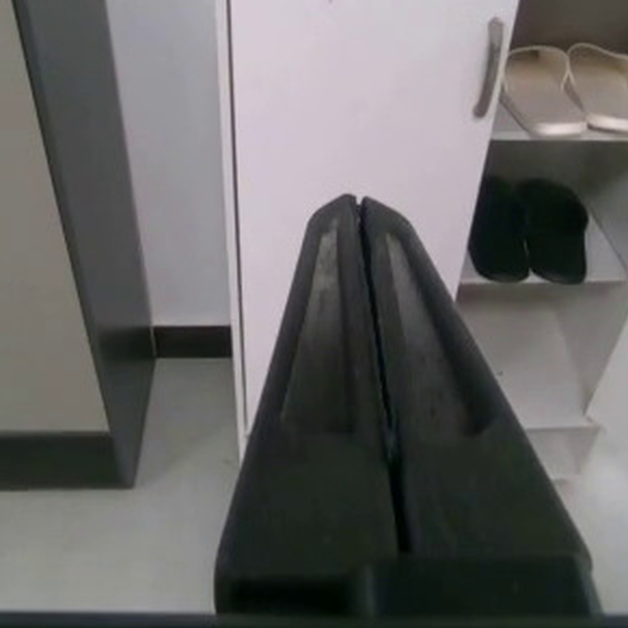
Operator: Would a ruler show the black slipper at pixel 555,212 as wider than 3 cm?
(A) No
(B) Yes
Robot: (B)
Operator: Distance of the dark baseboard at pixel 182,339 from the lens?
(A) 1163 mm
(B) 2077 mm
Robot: (A)
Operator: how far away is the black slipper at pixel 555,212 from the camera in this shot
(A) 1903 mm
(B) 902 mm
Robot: (B)
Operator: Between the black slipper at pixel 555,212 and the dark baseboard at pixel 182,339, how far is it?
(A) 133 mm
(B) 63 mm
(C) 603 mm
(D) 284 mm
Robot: (C)
